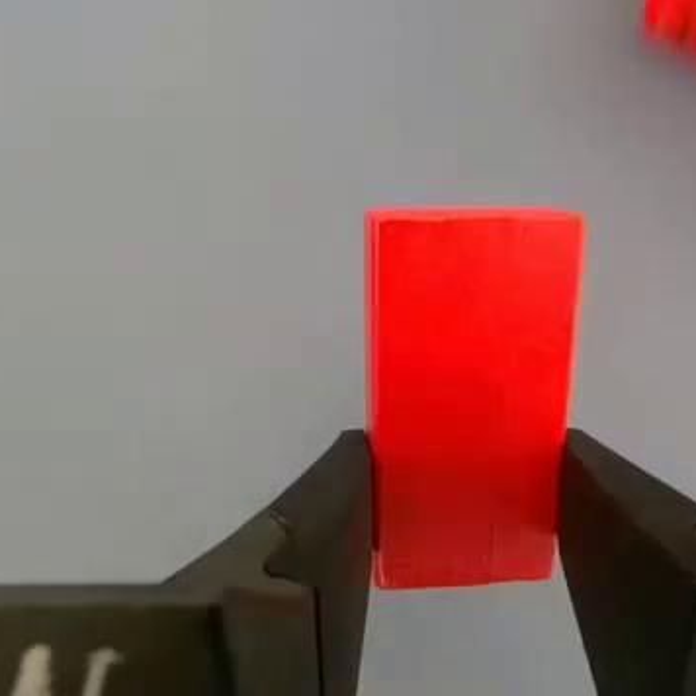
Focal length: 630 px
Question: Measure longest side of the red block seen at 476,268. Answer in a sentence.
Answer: Taking its longest dimension, the red block seen at 476,268 measures about 6.0 cm.

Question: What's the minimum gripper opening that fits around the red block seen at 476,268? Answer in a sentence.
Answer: The estimated width of the red block seen at 476,268 is 3.0 cm.

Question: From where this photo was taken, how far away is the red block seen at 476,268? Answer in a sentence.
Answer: Measured from the camera, the red block seen at 476,268 is 9.3 cm away.

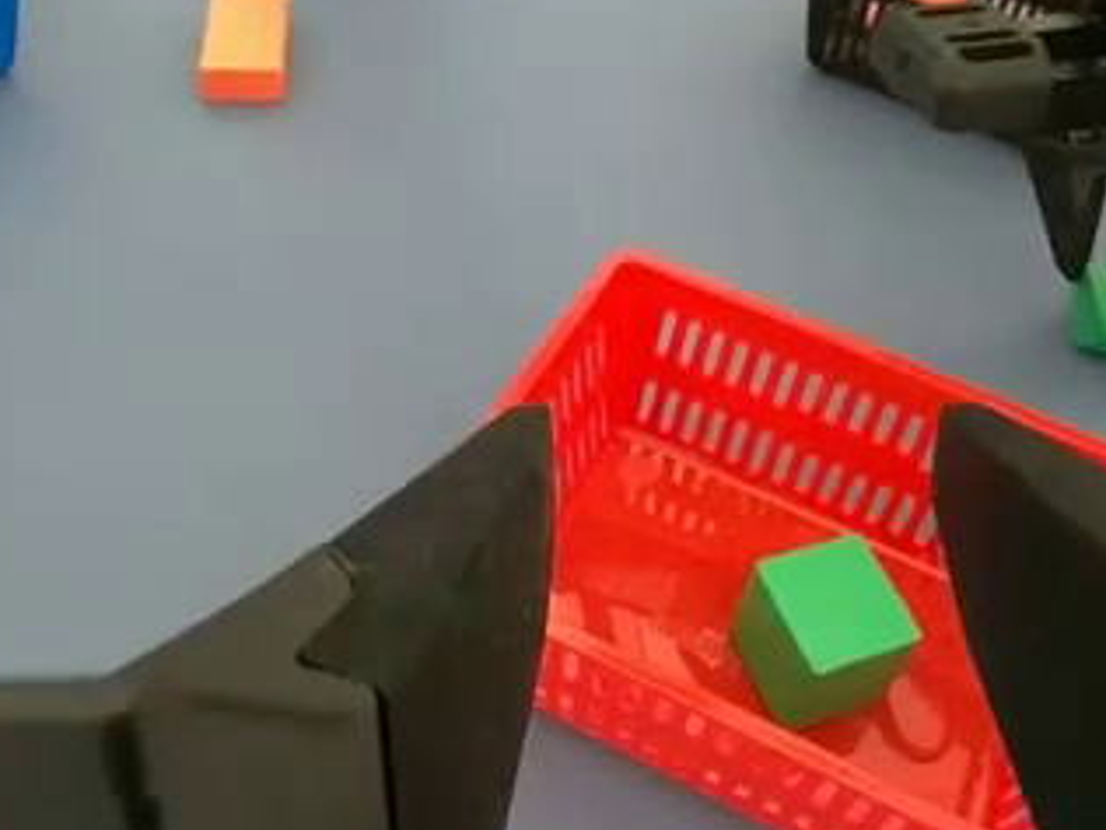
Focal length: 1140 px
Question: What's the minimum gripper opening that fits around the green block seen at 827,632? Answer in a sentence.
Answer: The estimated width of the green block seen at 827,632 is 4.0 cm.

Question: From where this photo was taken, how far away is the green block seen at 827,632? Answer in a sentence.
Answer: Measured from the camera, the green block seen at 827,632 is 25.8 cm away.

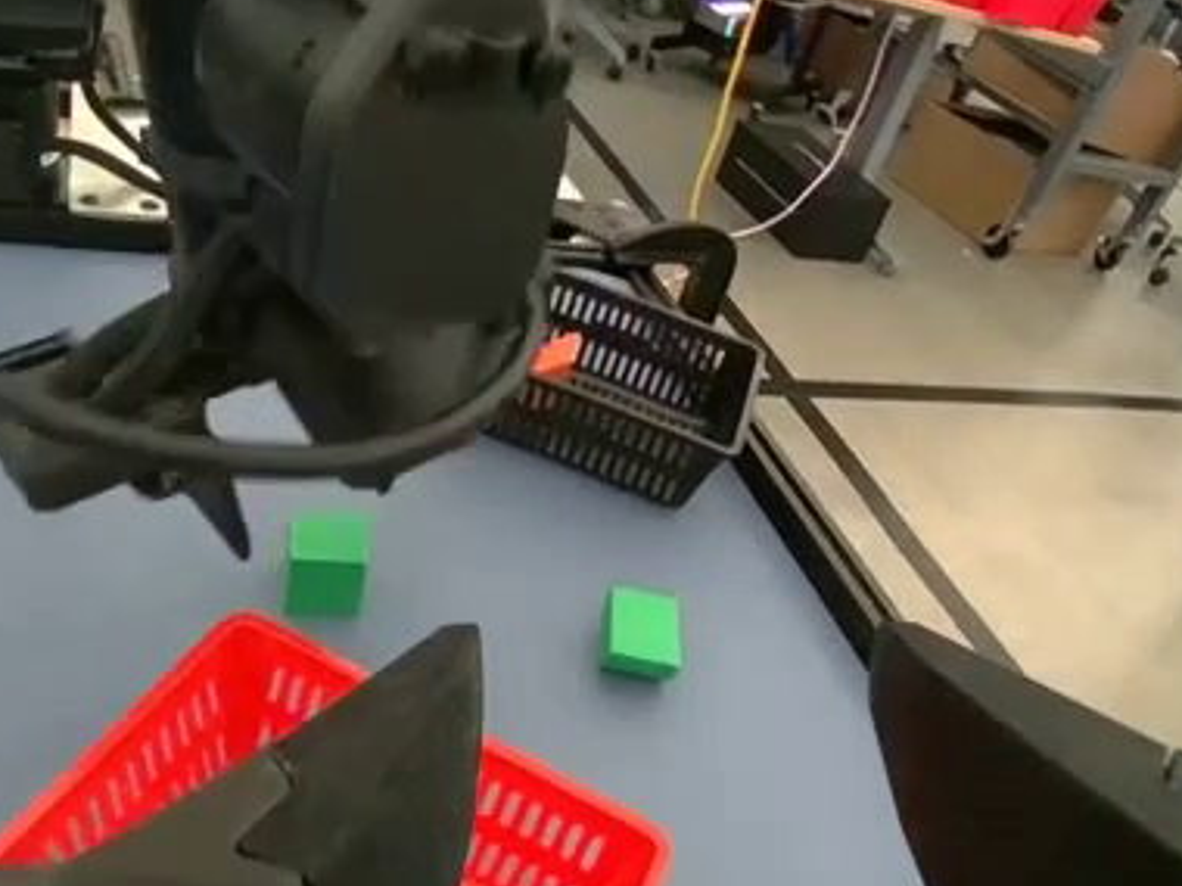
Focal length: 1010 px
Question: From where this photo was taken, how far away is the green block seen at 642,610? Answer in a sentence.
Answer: Measured from the camera, the green block seen at 642,610 is 40.9 cm away.

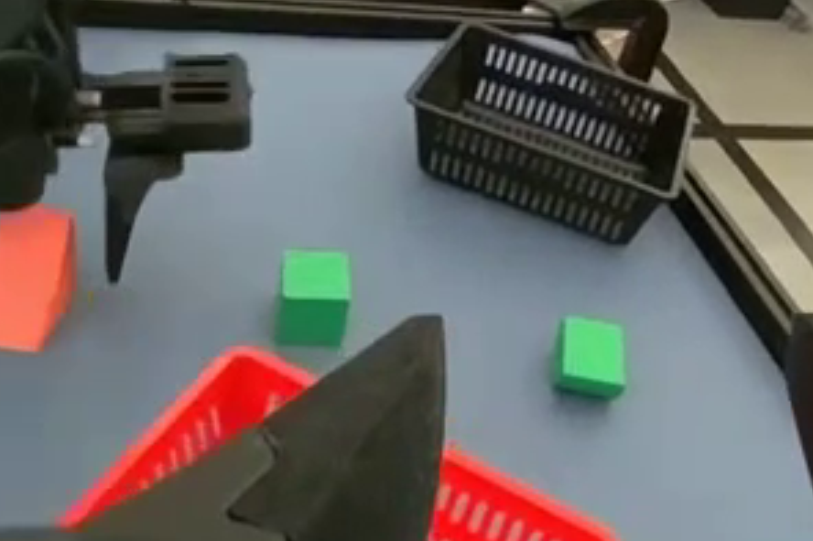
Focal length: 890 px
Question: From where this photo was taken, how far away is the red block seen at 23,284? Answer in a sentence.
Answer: Measured from the camera, the red block seen at 23,284 is 35.4 cm away.

